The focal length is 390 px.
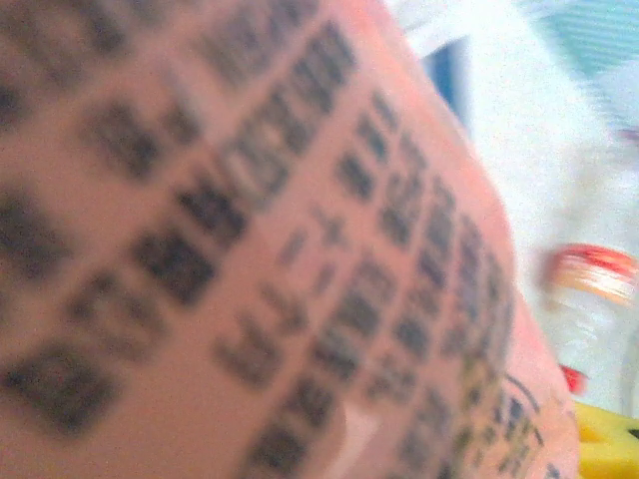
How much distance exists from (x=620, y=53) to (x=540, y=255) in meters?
0.235

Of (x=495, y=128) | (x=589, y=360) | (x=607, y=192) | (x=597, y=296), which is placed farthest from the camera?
(x=607, y=192)

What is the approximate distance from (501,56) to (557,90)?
0.084 m

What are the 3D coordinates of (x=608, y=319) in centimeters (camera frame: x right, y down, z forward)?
(32.3, 8.7, 42.5)

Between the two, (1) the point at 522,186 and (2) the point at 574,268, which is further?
(1) the point at 522,186

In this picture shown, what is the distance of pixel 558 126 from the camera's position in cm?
40.5

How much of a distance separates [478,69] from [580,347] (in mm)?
301

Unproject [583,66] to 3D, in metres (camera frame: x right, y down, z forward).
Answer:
(0.305, -0.197, 0.439)

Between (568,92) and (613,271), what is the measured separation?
0.203 meters

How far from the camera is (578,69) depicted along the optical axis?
428mm

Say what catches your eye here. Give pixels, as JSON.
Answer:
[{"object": "pink-labelled bottle", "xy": [251, 250]}]

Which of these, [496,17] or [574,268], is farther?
[496,17]

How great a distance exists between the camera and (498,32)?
375 mm

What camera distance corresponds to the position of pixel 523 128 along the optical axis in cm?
38.3

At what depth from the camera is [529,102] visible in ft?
1.275

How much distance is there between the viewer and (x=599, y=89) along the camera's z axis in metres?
0.450

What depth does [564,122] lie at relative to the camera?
1.344 feet

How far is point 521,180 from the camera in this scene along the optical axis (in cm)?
37.9
